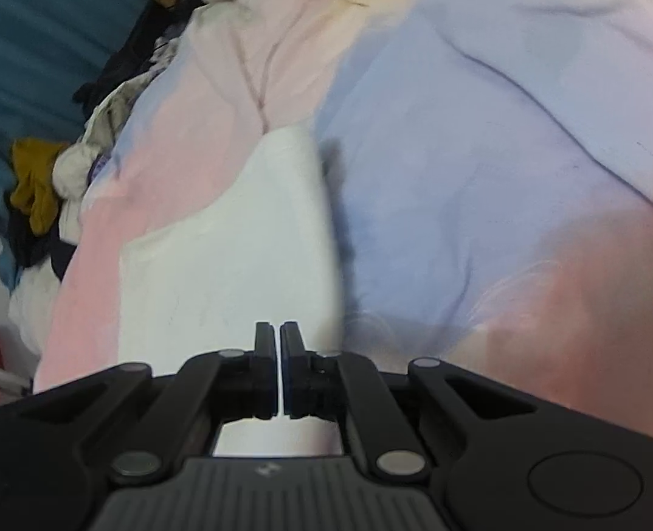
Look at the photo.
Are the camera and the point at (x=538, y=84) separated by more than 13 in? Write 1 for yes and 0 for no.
0
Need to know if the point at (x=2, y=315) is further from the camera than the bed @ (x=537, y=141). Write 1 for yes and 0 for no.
1
